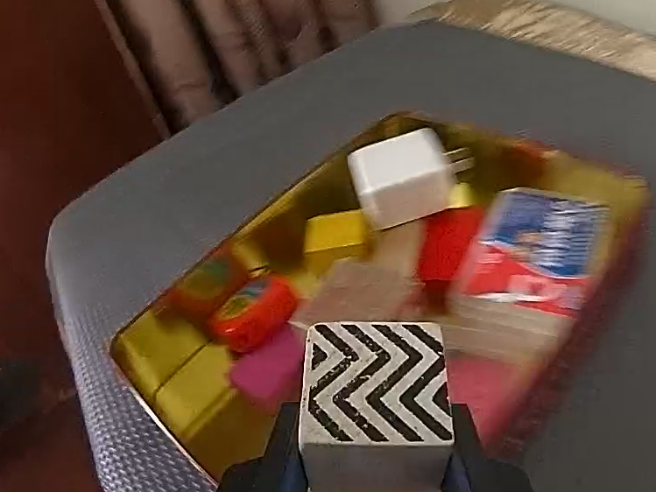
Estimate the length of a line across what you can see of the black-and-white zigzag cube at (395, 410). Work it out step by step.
Physical size ≈ 2.9 cm
Edge pixels: (301, 409), (449, 411)
Apparent size = √((449 - 301)² + (411 - 409)²) = 148 px
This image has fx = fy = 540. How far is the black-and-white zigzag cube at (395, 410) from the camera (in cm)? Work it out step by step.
Distance from the camera = focal length × physical size / apparent size = 540 × 2.9 / 148 = 10.6 cm
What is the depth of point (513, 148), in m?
0.303
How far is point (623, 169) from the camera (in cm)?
33.7
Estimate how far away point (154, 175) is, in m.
0.490
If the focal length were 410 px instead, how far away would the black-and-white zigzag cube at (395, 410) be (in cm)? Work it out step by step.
Distance from the camera = focal length × physical size / apparent size = 410 × 2.9 / 148 = 8.0 cm
